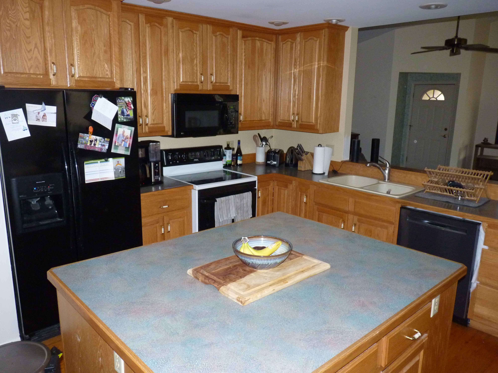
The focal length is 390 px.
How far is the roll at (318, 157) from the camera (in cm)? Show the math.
Edges: (319, 144), (318, 174)
True size ≈ 33.0 cm
Apparent size = √((319 − 318)² + (174 − 144)²) = 30 px
Distance from the camera = focal length × true size / apparent size = 390 × 33.0 / 30 = 429.0 cm
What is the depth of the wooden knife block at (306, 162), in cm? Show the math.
Edges: (307, 152), (307, 170)
True size ≈ 20.4 cm
Apparent size = 170 − 152 = 18 px
Distance from the camera = focal length × true size / apparent size = 390 × 20.4 / 18 = 442.0 cm
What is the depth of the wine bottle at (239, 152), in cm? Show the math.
Edges: (238, 140), (239, 165)
True size ≈ 30.4 cm
Apparent size = √((239 − 238)² + (165 − 140)²) = 25 px
Distance from the camera = focal length × true size / apparent size = 390 × 30.4 / 25 = 474.2 cm
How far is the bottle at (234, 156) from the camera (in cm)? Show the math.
Edges: (234, 147), (233, 165)
True size ≈ 21.3 cm
Apparent size = √((234 − 233)² + (165 − 147)²) = 18 px
Distance from the camera = focal length × true size / apparent size = 390 × 21.3 / 18 = 461.5 cm
